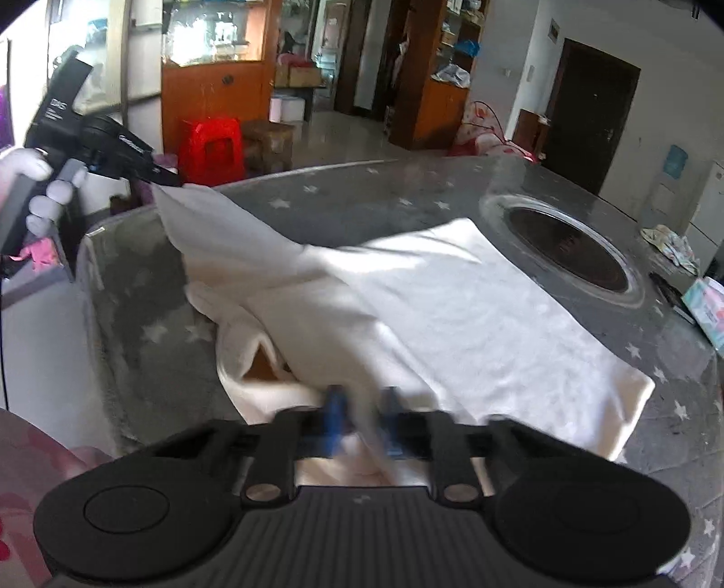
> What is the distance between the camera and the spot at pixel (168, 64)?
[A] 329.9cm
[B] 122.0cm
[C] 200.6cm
[B]
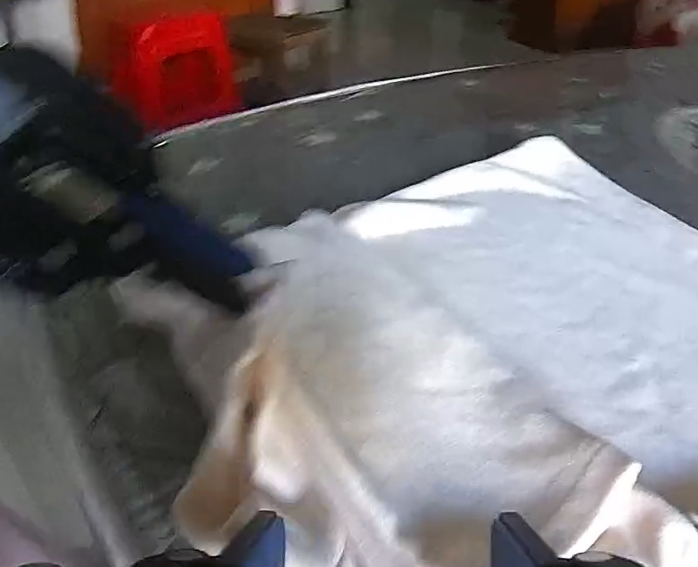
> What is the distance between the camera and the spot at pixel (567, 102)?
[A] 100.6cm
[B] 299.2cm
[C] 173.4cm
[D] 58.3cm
[D]
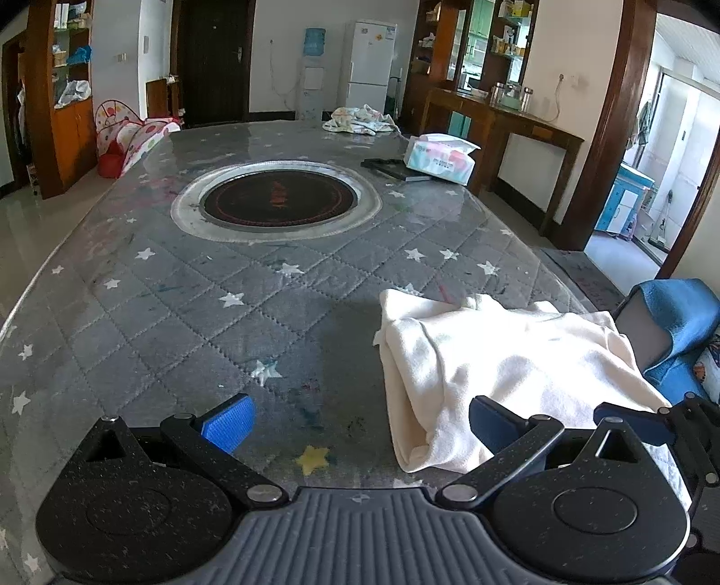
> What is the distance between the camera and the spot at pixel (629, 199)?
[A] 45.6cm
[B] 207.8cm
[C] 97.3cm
[B]
